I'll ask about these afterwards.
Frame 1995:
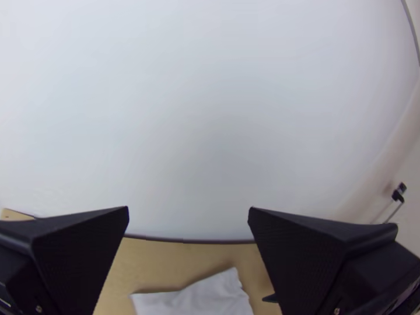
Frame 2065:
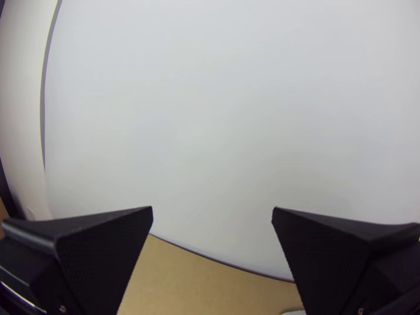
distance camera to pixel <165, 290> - 44.9cm
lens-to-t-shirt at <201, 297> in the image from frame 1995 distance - 47.3cm
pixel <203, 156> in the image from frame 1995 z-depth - 44.2cm
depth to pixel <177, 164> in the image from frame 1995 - 43.5cm
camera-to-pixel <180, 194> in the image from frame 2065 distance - 51.1cm
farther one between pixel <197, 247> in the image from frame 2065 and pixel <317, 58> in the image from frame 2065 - Pixel <197, 247> in the image from frame 2065
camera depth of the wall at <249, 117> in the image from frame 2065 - 39.8cm
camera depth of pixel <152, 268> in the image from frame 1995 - 48.5cm
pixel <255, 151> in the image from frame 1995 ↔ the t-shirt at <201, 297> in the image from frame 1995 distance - 43.1cm
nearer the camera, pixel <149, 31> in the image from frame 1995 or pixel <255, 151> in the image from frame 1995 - Pixel <149, 31> in the image from frame 1995
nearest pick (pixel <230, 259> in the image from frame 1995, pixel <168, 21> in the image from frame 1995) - Pixel <168, 21> in the image from frame 1995
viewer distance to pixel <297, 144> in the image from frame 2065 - 40.4cm
